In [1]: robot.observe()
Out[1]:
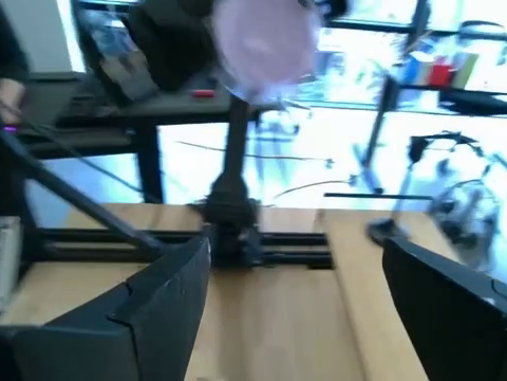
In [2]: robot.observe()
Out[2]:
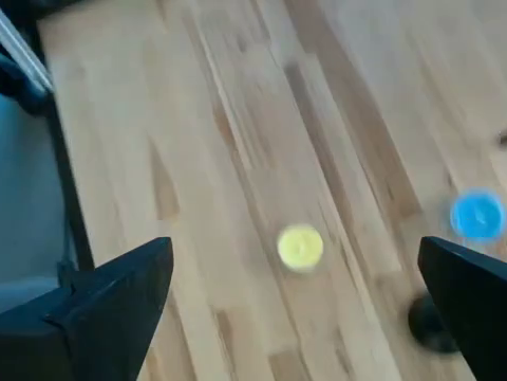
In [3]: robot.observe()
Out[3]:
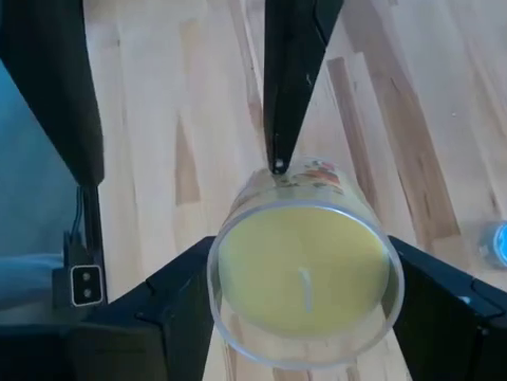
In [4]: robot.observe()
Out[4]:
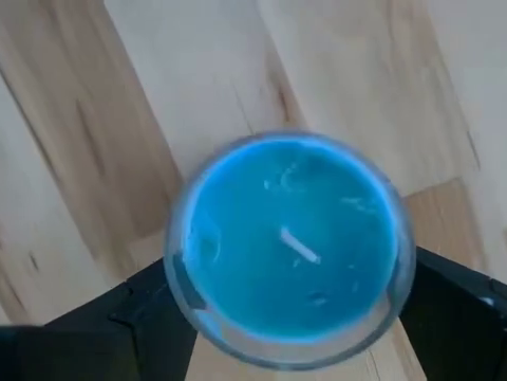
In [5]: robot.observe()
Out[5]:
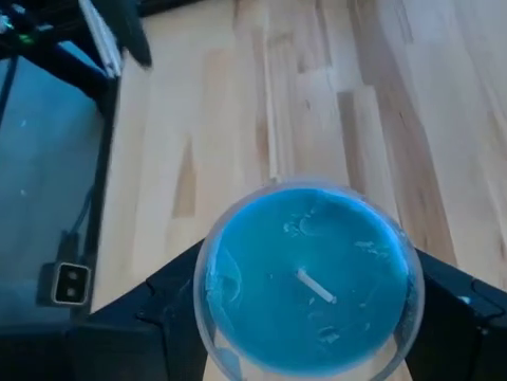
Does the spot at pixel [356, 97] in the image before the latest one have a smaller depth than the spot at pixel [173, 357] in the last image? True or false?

False

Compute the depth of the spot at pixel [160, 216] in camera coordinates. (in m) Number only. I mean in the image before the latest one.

0.12

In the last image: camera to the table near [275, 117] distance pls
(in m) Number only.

0.43

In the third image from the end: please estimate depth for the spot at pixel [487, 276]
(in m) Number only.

0.33

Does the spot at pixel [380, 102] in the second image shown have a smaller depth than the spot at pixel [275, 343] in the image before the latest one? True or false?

False

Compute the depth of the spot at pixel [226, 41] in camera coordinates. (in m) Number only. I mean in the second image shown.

0.46

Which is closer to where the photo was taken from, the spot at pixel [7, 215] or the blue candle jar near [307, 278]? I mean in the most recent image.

blue candle jar near [307, 278]

